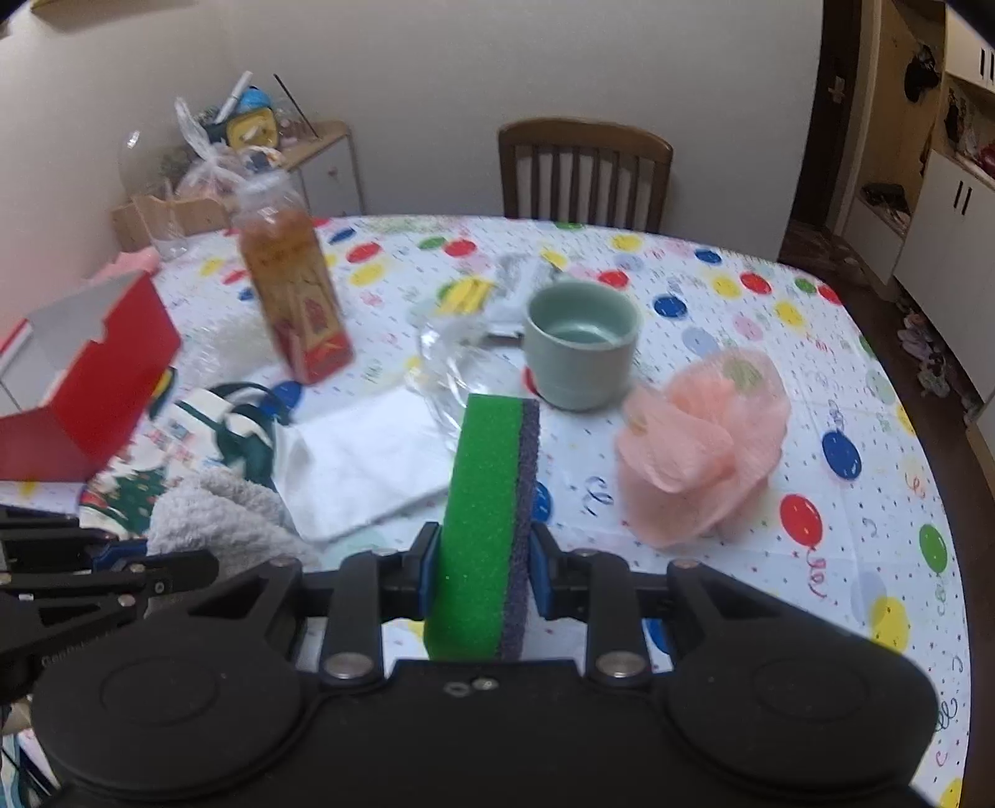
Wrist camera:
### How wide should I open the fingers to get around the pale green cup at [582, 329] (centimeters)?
My estimate is 8.1 centimeters.

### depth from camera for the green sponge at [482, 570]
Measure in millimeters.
Its depth is about 132 millimeters.

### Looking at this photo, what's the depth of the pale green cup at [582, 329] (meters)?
0.385 meters or so.

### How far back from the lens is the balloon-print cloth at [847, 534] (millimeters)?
It's about 271 millimeters away.

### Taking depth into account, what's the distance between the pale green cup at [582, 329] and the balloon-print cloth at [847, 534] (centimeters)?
About 28.2 centimeters, straight-line.

